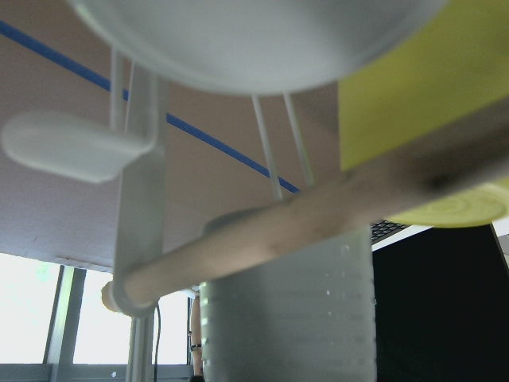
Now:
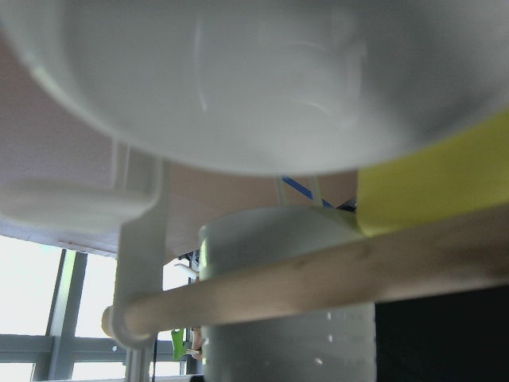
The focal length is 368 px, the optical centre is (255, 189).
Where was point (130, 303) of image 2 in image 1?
[129, 272]
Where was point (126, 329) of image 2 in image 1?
[127, 298]
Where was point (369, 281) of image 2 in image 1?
[352, 202]
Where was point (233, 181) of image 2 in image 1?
[228, 184]
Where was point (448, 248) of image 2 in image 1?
[421, 156]
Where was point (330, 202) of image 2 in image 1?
hidden
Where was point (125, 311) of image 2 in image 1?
[125, 280]
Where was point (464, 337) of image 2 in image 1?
[466, 330]
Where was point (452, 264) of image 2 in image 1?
[425, 170]
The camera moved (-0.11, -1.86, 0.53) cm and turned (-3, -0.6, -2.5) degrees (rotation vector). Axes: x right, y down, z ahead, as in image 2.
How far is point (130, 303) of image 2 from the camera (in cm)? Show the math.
In image 1: (129, 272)
Lens distortion: small
Without the rotation = (129, 272) rotated by (3, 0.6, 2.5) degrees = (131, 246)
Shift in y = 246 - 303 = -57 px
Pixels from centre = 246 - 189 = 57 px
Depth = (focal length * move down - pixels from centre * move ahead) / shift = (368 * (-1.86) - 57 * 0.53) / (-57) = (-684.48 - 30.21) / (-57) = -714.69 / (-57) = 12.5 cm
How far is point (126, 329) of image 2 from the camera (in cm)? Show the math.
In image 1: (127, 298)
Lens distortion: small
Without the rotation = (127, 298) rotated by (3, 0.6, 2.5) degrees = (129, 272)
Shift in y = 272 - 329 = -57 px
Pixels from centre = 272 - 189 = 83 px
Depth = (focal length * move down - pixels from centre * move ahead) / shift = (368 * (-1.86) - 83 * 0.53) / (-57) = (-684.48 - 43.99) / (-57) = -728.47 / (-57) = 12.8 cm
